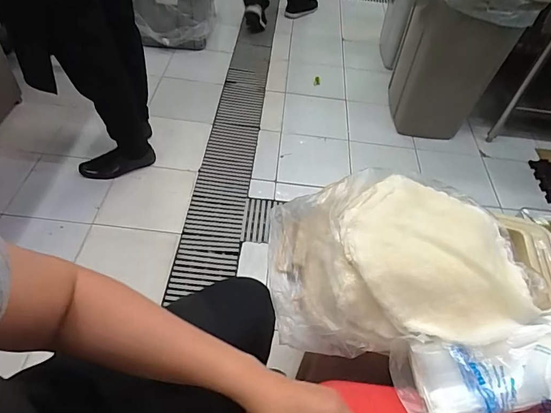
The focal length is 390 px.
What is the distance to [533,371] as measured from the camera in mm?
460

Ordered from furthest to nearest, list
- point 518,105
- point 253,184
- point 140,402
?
point 518,105
point 253,184
point 140,402

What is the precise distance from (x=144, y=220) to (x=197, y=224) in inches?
7.40

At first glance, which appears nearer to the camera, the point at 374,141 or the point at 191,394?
the point at 191,394

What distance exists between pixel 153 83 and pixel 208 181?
0.825 m

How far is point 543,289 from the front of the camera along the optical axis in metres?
0.550

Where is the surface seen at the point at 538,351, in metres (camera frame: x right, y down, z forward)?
(0.322, 0.178, 0.476)

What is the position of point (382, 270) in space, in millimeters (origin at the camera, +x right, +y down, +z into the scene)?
(152, 91, 556)

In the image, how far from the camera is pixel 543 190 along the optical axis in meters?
1.652

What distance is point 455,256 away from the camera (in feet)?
1.890

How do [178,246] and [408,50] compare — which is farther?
[408,50]

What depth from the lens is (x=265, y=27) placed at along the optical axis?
2.264 m

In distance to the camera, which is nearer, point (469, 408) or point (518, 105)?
point (469, 408)

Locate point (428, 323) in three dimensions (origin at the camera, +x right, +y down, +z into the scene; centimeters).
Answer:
(21.1, 16.1, 53.9)

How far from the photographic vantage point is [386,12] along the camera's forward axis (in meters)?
2.325

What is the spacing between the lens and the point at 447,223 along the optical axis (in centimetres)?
61.0

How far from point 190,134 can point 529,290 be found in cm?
145.3

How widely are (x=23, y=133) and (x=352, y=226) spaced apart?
5.657ft

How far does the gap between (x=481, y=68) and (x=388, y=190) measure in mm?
1156

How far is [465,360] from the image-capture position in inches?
19.24

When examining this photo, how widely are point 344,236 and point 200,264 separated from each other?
0.828m

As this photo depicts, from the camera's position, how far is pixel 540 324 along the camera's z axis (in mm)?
534

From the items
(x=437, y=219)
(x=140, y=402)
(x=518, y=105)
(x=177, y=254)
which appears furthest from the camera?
(x=518, y=105)
